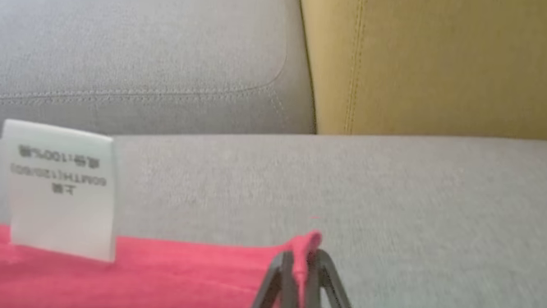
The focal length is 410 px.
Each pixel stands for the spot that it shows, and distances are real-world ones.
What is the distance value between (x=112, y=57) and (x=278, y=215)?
1.094 feet

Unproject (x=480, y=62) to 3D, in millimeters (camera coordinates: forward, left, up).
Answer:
(359, -178, 79)

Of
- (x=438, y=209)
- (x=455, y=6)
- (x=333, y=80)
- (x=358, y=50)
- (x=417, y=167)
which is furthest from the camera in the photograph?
(x=333, y=80)

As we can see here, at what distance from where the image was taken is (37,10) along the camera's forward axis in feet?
1.840

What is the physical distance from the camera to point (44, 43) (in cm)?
49.3

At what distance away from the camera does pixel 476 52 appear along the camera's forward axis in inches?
13.92

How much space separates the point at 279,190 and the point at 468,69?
22.5 cm

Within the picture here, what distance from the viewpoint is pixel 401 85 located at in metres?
0.380

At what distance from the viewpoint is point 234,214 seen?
0.736ft

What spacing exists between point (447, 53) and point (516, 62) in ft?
0.203

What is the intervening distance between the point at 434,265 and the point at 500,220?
0.205ft

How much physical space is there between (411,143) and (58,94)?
0.361 m

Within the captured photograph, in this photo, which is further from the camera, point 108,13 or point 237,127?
point 108,13

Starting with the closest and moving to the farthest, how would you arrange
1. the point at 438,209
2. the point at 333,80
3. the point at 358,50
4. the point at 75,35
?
the point at 438,209 < the point at 358,50 < the point at 333,80 < the point at 75,35

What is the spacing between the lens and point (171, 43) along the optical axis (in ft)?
1.615

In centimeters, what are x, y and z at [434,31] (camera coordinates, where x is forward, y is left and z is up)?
(34.9, -13.2, 9.9)

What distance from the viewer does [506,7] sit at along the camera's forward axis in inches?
13.10

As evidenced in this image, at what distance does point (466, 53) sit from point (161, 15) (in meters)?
0.365

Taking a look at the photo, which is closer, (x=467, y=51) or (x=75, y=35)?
(x=467, y=51)

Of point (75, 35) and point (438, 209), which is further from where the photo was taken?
point (75, 35)

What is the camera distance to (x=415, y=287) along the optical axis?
18.0cm

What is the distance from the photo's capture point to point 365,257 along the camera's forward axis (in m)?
0.196

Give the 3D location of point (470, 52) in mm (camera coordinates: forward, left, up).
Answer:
(354, -167, 85)
